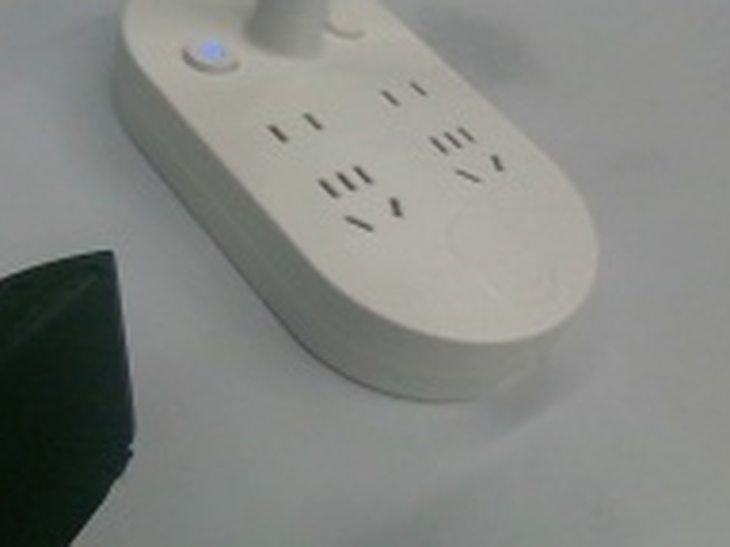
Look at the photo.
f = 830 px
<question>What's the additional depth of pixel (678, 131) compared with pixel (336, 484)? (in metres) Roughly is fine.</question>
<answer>Close to 0.14 meters.</answer>
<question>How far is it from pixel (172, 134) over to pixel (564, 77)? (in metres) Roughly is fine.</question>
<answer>Close to 0.19 meters.</answer>
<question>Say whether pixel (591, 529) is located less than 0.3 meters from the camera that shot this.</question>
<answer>Yes.</answer>
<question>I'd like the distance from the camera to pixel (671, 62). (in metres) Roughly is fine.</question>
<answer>0.40 meters or so.</answer>
